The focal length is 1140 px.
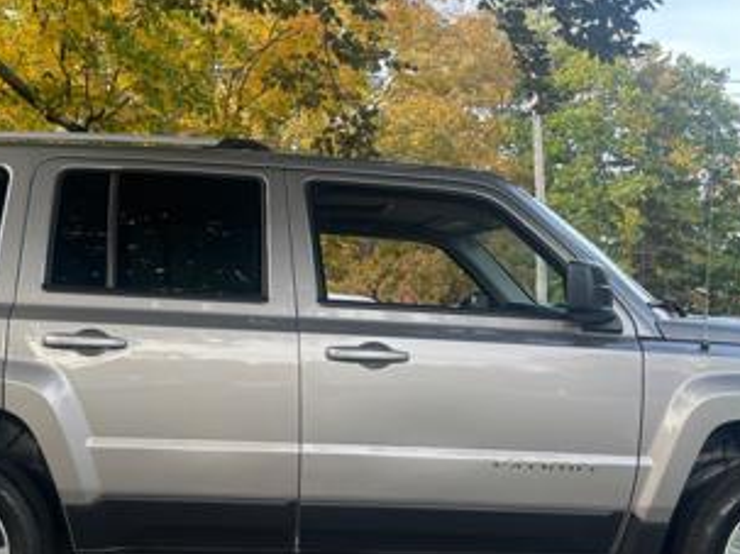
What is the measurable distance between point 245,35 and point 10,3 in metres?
3.29

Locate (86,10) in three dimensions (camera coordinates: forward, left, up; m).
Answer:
(12.78, 3.12, 2.91)

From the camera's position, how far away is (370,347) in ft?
14.2

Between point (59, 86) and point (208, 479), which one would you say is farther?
point (59, 86)

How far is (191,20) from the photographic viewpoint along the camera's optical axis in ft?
47.2

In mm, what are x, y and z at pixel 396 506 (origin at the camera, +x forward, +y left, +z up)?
(4309, -103, -879)

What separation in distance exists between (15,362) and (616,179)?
4648 centimetres

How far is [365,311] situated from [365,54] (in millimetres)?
5937

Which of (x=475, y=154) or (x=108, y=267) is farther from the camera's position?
(x=475, y=154)

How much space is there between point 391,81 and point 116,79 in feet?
38.5

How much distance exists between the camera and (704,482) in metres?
4.56

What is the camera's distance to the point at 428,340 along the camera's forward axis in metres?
4.38

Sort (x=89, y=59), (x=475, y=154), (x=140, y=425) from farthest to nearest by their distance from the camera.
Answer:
(x=475, y=154)
(x=89, y=59)
(x=140, y=425)

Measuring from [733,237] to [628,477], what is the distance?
179ft

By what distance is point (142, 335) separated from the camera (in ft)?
14.0

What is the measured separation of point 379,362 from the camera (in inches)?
170

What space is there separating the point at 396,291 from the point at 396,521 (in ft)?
3.01

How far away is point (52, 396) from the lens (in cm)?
421

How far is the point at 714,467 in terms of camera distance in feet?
15.0

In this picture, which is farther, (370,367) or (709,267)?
(709,267)

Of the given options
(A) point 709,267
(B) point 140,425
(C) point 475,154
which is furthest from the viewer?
(A) point 709,267

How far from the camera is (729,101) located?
200ft

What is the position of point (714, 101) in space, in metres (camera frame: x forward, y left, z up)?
(59.68, -17.53, 8.86)
